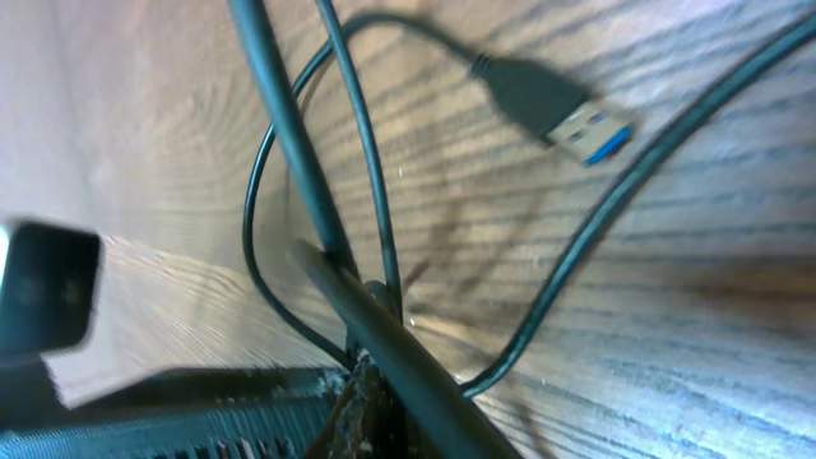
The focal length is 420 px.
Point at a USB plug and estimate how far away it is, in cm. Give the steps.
Pixel: (542, 100)
Edges: (533, 135), (565, 76)
Span in the image = sqrt((565 - 533)^2 + (135 - 76)^2) = 67 px
True span ≈ 1.7 cm
Depth = focal length * true span / span in the image = 420 * 1.7 / 67 = 10.7 cm
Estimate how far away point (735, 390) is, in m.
0.093
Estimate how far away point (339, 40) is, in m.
0.158
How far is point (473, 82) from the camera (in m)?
0.128
